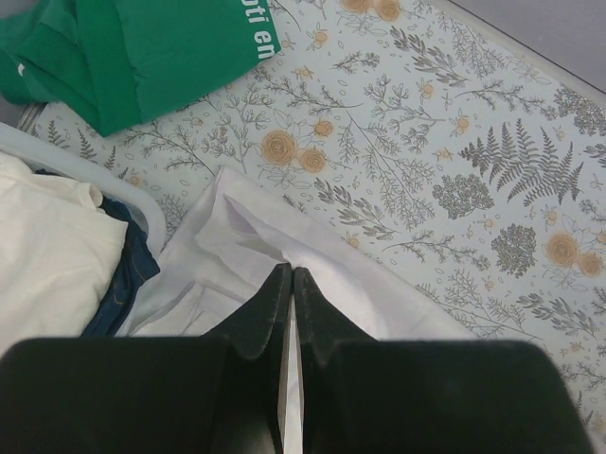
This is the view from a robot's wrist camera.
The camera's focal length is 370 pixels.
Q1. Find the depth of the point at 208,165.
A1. about 41.1 cm

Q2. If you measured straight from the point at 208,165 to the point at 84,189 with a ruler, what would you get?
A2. about 14.3 cm

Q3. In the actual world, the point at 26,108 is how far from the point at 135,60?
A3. about 14.9 cm

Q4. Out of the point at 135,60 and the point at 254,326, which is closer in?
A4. the point at 254,326

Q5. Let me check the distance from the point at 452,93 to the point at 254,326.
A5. about 44.1 cm

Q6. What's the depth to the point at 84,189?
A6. about 29.5 cm

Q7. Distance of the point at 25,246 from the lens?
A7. about 29.8 cm

